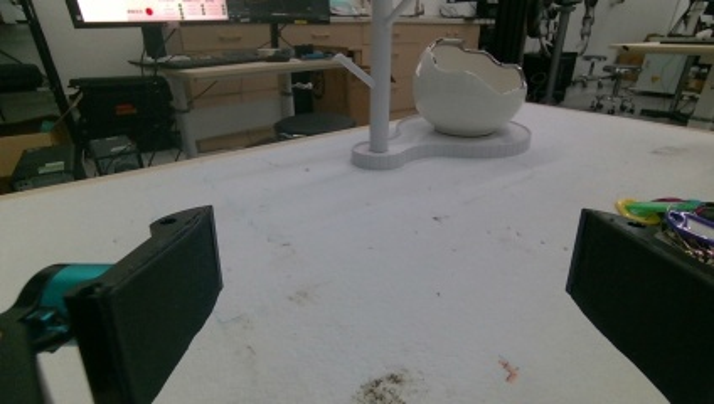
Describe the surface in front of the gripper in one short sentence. It is a white tabletop with dark smudges and a small reddish mark.
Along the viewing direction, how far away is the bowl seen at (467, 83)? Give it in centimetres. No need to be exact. 39 centimetres.
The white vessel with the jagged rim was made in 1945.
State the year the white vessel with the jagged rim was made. 1945
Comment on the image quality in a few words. Slightly soft and grainy, with indoor lighting
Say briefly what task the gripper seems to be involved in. Unclear; the open gripper holds nothing
